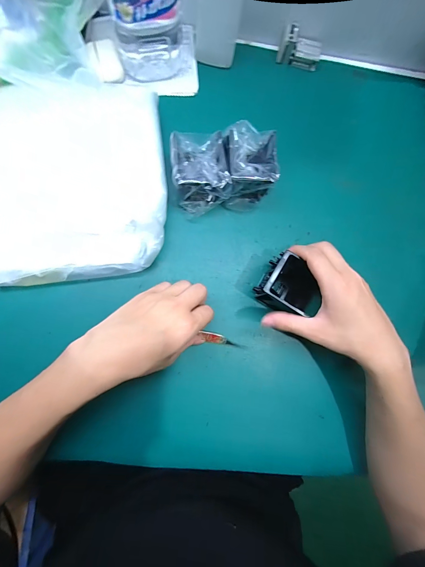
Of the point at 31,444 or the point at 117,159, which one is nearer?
the point at 31,444

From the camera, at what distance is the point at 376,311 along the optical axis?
0.27m

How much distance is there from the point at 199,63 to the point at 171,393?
0.45 meters

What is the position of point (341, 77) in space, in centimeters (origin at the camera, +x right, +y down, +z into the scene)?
(19.1, -30.4, 40.3)

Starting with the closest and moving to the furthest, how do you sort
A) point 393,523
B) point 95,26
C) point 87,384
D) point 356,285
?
point 87,384 < point 356,285 < point 393,523 < point 95,26

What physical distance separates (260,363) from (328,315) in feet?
0.40

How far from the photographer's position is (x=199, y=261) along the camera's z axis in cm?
35.9

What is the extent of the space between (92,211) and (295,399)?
1.370 ft

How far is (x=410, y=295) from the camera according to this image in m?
0.41

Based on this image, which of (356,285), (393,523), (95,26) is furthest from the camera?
(95,26)

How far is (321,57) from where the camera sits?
1.285 ft

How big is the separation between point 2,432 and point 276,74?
21.91 inches

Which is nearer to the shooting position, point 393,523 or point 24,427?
point 24,427

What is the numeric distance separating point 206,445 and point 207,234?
0.899 ft

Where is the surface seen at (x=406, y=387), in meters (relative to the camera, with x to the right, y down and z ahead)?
(0.193, 0.103, 0.271)

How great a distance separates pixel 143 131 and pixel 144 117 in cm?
1.9

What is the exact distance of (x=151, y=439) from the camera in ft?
1.11

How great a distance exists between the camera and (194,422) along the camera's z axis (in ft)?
1.15

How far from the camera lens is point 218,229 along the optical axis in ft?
1.20

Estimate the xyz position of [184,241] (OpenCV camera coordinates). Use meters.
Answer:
(-0.036, -0.056, 0.358)

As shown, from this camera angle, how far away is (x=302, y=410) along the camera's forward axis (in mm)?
366

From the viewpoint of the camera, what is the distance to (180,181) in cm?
29.9

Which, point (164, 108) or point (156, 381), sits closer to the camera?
point (156, 381)
